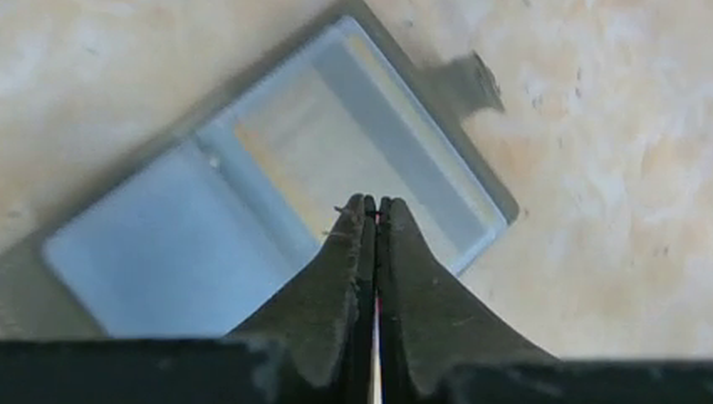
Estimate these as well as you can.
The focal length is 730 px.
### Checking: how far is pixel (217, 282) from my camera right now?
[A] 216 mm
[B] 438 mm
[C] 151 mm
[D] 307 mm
[A]

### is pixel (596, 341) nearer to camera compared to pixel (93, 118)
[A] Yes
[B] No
[B]

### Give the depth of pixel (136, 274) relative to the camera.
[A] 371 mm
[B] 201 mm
[B]

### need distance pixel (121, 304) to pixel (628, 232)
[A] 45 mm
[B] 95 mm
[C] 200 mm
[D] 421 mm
[C]

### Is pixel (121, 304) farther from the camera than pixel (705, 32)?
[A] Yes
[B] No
[B]

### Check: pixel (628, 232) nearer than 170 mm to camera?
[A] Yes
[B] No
[B]

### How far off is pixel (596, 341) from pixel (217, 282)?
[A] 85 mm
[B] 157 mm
[B]

